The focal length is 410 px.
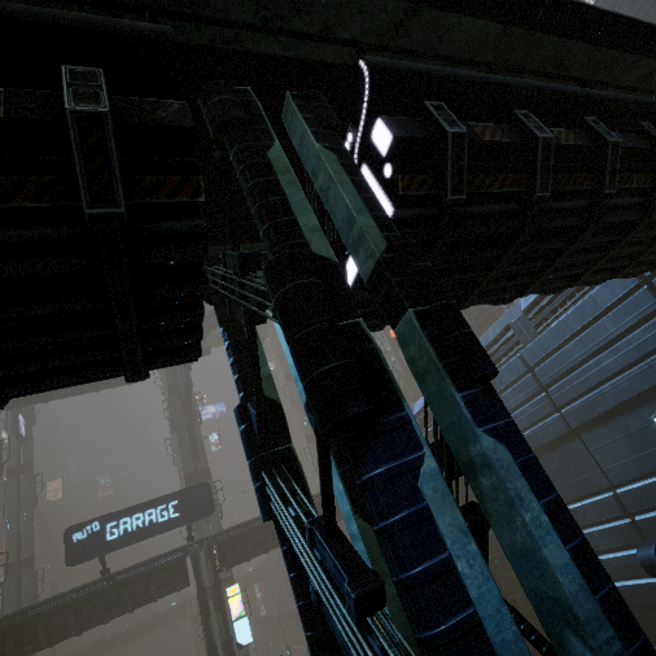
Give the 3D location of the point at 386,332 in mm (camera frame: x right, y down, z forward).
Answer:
(7194, 339, 49316)

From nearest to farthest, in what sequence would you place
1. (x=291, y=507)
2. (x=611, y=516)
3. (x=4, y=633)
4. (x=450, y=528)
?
1. (x=450, y=528)
2. (x=291, y=507)
3. (x=611, y=516)
4. (x=4, y=633)

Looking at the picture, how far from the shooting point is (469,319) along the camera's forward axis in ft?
116

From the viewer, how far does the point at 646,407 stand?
1361 centimetres

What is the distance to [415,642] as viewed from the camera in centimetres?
422

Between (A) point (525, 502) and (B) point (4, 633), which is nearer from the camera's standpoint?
(A) point (525, 502)

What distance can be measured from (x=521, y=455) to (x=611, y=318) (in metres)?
14.2

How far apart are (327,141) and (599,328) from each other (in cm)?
1423

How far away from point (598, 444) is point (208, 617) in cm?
2407

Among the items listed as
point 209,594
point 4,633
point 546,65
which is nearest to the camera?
point 546,65

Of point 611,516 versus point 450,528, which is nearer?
point 450,528

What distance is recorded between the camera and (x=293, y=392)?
2288 inches

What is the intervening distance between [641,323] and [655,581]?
29.6ft

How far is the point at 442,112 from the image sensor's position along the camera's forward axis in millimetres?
4043

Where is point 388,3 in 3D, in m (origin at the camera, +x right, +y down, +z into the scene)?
(0.62, -3.34, 3.99)

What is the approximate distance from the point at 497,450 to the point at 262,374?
336 cm

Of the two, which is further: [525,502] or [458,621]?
[525,502]

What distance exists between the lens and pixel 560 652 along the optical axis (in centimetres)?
234

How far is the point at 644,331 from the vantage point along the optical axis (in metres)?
12.9

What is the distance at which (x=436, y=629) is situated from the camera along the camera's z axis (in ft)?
6.71

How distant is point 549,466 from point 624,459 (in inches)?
137

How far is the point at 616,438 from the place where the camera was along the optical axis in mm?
14785

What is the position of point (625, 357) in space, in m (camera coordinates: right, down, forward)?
(10.18, 0.95, 13.67)
